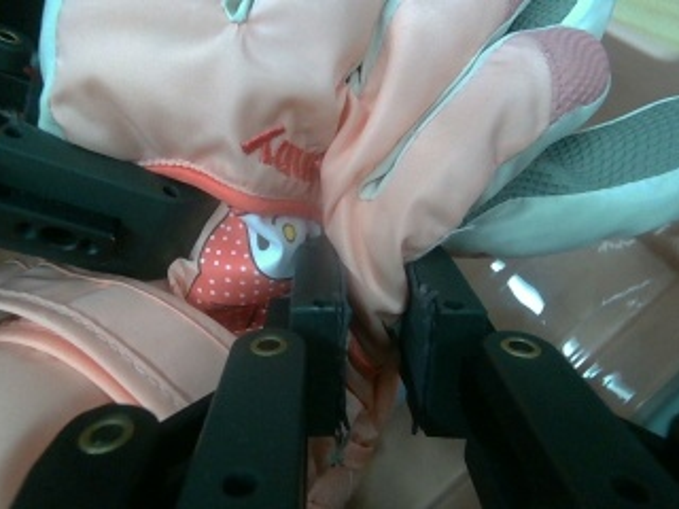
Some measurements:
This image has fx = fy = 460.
Question: how far is it the point at (179, 244) to the point at (455, 47)
Measure in centimeters.
Answer: 6.5

Question: I'd like the distance from the camera to the point at (438, 355). Measure in centimeters.
Answer: 7.6

Question: Range to the point at (455, 47)? Measure in centimeters.
Answer: 7.8

Question: delta depth the point at (279, 270) vs the point at (533, 370)? Measure in centimeters.
Answer: 3.2

Question: At what distance from the camera does the point at (444, 463) appear? Measure in centimeters.
Answer: 16.0

Question: How far from the camera would you say the point at (378, 253) is? Measure in centimeters.
Answer: 8.6

Question: Camera distance of the point at (179, 244)? Measure in centimeters.
Answer: 9.5

